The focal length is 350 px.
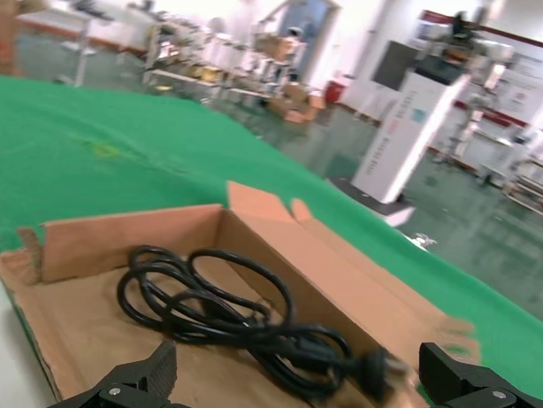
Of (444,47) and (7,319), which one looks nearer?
(7,319)

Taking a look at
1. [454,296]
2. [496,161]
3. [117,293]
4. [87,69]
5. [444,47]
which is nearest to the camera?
[117,293]

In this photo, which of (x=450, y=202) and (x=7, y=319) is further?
(x=450, y=202)

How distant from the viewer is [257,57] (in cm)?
484.1

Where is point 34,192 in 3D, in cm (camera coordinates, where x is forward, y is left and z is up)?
(36.3, 25.0, 1.2)

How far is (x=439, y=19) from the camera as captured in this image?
540.5cm

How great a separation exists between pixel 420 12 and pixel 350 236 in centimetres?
627.3

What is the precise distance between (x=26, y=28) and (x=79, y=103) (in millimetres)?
4446

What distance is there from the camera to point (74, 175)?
0.418m

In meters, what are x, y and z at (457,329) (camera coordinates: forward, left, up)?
(0.405, -0.220, -0.148)

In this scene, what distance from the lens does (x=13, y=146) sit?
0.425m

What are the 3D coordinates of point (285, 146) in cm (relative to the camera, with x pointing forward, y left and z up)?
(369.2, -14.4, 61.0)

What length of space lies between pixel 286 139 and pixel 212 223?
364.3 cm

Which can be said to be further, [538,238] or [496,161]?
[496,161]

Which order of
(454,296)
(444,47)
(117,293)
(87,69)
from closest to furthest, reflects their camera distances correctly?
(117,293) < (454,296) < (444,47) < (87,69)

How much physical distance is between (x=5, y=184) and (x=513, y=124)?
629.9cm

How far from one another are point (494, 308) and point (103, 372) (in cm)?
51.9

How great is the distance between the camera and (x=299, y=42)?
206.26 inches

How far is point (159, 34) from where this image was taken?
421.0 cm

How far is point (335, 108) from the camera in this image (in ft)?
20.644

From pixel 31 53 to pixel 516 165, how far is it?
6.364 meters

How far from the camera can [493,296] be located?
53.4cm

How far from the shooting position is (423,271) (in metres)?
0.538
